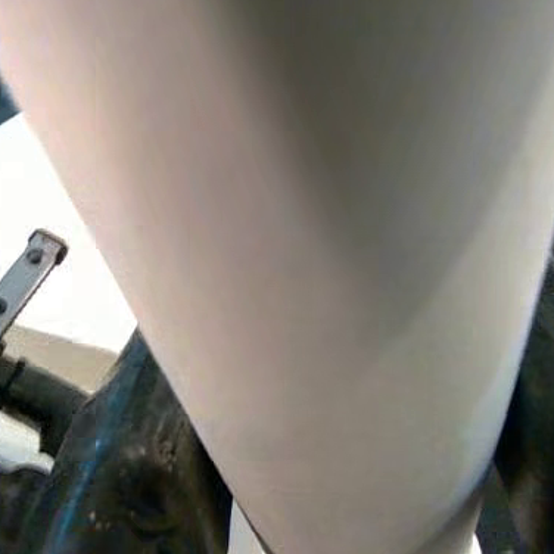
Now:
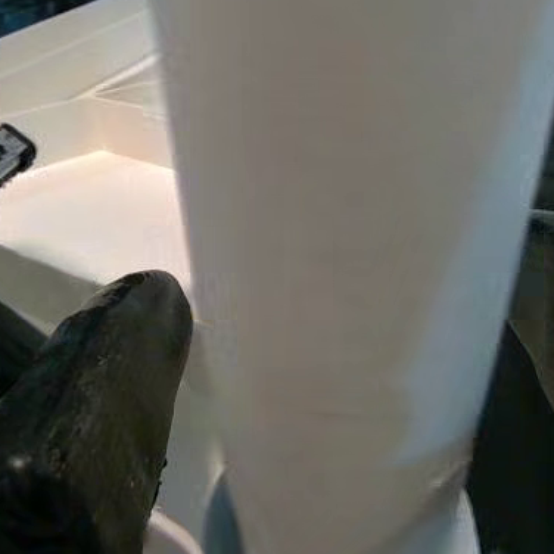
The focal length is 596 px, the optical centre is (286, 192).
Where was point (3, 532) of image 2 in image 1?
on the gripper
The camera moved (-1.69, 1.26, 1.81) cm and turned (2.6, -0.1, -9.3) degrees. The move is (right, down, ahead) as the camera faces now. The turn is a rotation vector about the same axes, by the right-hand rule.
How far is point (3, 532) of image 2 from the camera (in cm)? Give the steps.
Same point in image 1: it moves with the camera, so can't triangulate
Depth by eye ≈ 5.3 cm
